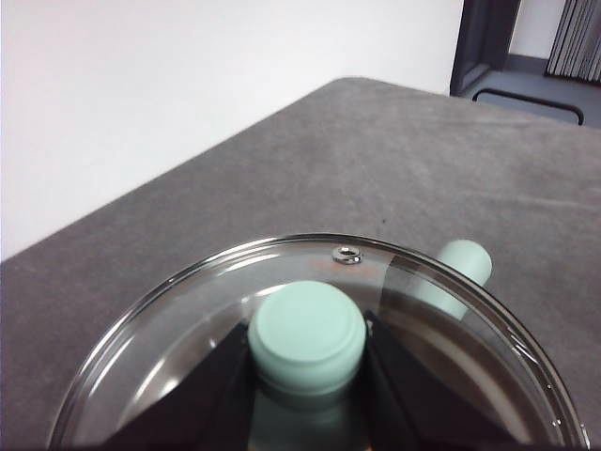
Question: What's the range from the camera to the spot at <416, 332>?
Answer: around 17.0 cm

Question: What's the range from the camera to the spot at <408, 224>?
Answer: around 47.5 cm

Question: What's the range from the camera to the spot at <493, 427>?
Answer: around 6.9 cm

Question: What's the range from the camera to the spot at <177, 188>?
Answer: around 54.3 cm

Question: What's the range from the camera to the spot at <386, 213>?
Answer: around 49.2 cm

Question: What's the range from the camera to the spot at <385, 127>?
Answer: around 66.2 cm

